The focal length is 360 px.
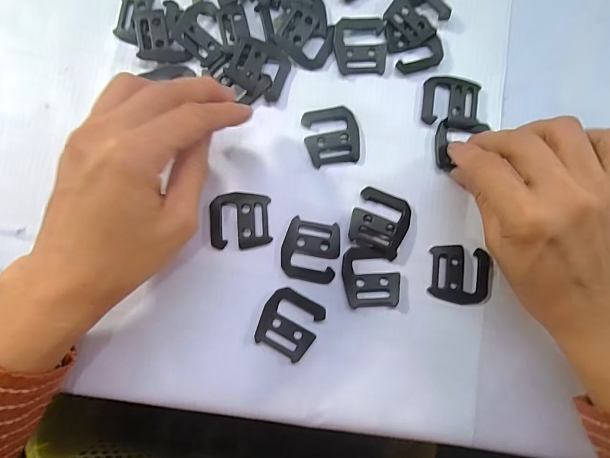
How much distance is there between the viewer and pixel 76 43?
0.25 meters

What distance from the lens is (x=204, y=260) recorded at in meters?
0.23

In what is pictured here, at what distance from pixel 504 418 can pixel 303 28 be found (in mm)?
286

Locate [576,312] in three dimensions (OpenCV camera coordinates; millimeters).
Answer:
(141, 43, 188)

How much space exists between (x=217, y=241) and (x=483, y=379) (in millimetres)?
192

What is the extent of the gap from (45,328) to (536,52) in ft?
1.12

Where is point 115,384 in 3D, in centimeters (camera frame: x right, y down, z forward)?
(-11.7, 9.6, 22.3)

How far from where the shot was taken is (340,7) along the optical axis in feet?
0.84

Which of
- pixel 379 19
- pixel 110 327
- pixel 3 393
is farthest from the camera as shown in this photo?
pixel 379 19

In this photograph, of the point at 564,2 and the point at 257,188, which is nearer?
the point at 257,188

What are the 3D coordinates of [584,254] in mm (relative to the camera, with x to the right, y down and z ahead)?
(137, 12, 177)

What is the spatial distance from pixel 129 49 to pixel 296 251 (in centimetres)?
17.9

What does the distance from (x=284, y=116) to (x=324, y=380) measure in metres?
0.17

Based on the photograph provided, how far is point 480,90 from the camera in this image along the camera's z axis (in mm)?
250

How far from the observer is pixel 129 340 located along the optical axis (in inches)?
8.90

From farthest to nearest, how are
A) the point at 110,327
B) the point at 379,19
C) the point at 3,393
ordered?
the point at 379,19 > the point at 110,327 > the point at 3,393

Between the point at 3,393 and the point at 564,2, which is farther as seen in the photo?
the point at 564,2

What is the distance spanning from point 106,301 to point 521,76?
29.7 cm

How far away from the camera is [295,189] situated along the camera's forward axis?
240 millimetres

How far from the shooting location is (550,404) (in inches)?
9.01

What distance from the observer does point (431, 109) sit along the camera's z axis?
0.812 ft

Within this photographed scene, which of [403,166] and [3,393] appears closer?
[3,393]

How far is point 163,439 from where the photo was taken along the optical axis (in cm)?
37.7
